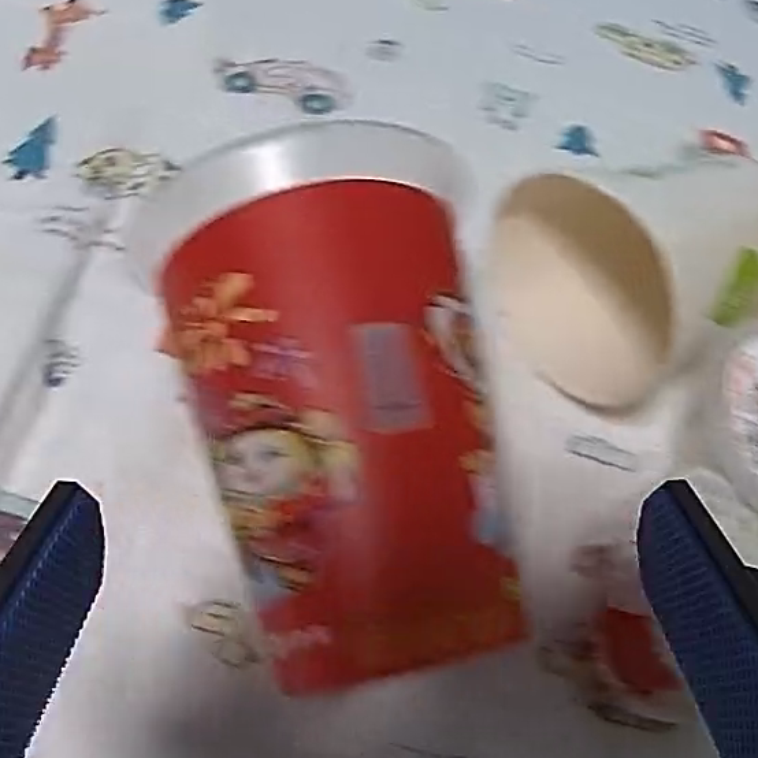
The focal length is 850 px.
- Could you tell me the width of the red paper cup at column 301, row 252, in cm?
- 6.2 centimetres
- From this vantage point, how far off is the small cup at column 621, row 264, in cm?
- 23.5 centimetres
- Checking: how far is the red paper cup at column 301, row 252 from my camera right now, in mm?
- 178 millimetres
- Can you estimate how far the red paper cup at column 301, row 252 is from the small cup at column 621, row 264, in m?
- 0.105 metres
